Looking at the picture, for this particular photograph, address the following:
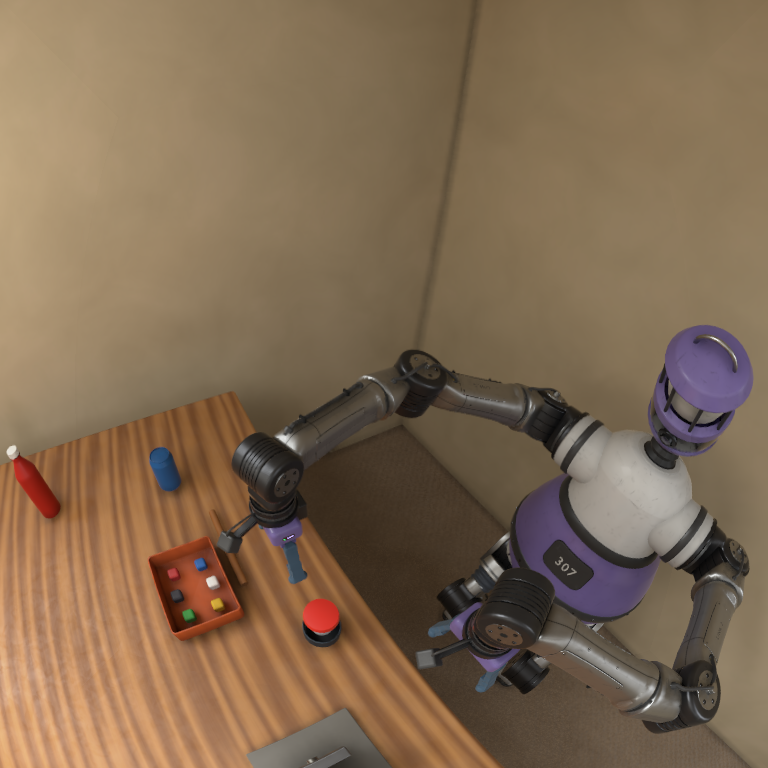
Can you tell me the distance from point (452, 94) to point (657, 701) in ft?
5.964

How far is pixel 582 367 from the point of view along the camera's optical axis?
1268 mm

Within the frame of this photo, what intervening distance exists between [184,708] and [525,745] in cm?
126.4

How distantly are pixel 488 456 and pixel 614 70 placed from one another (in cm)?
166.9

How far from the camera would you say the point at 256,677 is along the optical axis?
59.7cm

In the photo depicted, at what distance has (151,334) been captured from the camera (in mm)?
1165

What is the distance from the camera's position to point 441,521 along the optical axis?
1.829 meters

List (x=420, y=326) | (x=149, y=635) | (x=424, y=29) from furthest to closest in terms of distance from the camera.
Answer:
(x=420, y=326)
(x=424, y=29)
(x=149, y=635)

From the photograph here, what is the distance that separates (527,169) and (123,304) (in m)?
1.445

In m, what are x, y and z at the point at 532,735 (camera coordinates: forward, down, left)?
(0.999, 1.343, -0.567)

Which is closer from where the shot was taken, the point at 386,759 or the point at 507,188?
the point at 386,759

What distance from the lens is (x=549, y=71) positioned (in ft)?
3.145

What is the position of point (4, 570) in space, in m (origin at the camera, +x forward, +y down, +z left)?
(0.587, 0.479, 0.974)

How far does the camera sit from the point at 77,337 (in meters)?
0.994

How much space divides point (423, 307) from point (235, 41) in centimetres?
141.8

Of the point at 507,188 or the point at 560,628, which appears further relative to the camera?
the point at 507,188

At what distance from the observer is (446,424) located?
79.01 inches

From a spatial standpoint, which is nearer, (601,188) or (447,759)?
(447,759)

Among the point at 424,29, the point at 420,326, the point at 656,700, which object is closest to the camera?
the point at 656,700

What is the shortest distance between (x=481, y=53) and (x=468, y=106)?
243 mm

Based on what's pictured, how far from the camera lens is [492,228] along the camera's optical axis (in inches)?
55.84

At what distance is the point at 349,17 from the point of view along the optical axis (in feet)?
2.882

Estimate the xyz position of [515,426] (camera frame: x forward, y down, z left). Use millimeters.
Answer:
(770, 87, -269)
